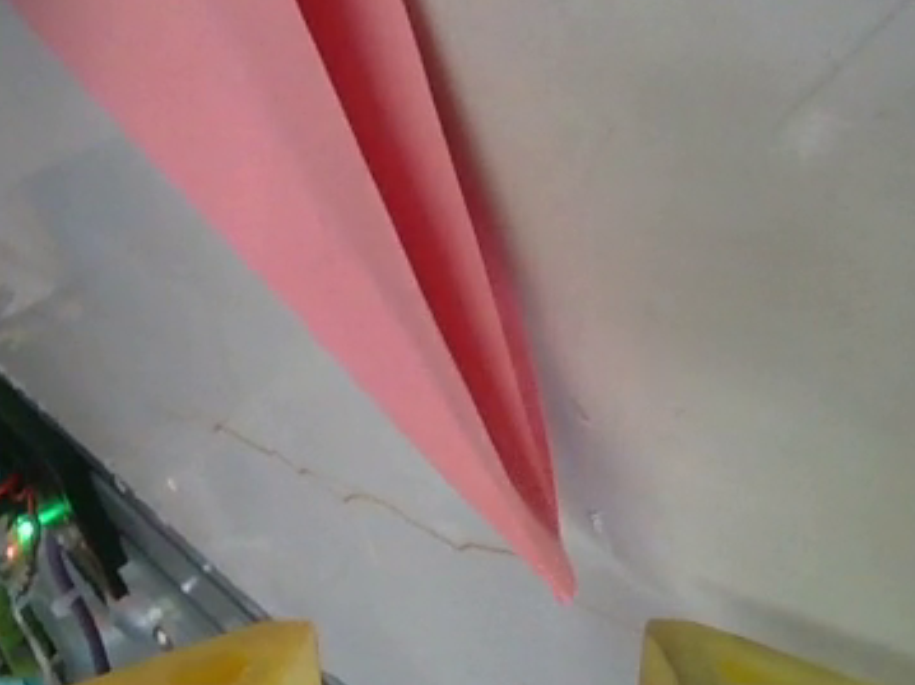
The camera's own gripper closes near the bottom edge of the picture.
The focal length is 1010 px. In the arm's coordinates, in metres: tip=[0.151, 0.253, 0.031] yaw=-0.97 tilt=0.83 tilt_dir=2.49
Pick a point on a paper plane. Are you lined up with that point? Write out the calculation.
Paper plane: pixel (296, 133)
Going straight down, the gripper lands at: (635, 534)
Offset right in the picture ≈ -0.053 m
Offset up in the picture ≈ 0.028 m
Picture right, in the arm's axes = (cos(yaw), sin(yaw)) = (cos(-0.97), sin(-0.97)) = (0.565, -0.825)
Picture up, in the arm's axes = (-sin(yaw), cos(yaw)) = (0.825, 0.565)
Move = offset right * picture right + offset up * picture up = -0.053 * (0.565, -0.825) + 0.028 * (0.825, 0.565) = (-0.007, 0.060) m
New position = tip + move = (0.151, 0.253) + (-0.007, 0.060) = (0.144, 0.313) m
Distance to move = sqrt((-0.007)^2 + 0.060^2) = 0.060 m
Lined up (within 0.02 m)? 0.060 >= 0.02, so no
